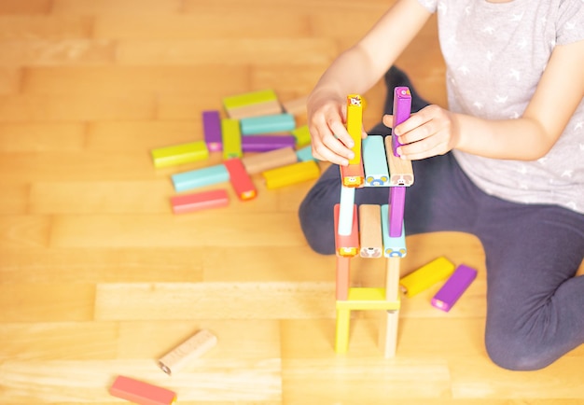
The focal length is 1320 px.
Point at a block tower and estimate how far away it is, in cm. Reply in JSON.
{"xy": [371, 221], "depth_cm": 139.3}
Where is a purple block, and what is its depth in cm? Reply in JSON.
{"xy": [400, 112], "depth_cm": 128.6}
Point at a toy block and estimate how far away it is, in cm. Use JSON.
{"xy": [354, 125], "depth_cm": 129.2}
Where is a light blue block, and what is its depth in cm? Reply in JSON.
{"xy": [200, 177], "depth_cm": 171.1}
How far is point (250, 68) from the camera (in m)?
1.927
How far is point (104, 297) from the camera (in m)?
1.562
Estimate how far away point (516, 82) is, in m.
1.455
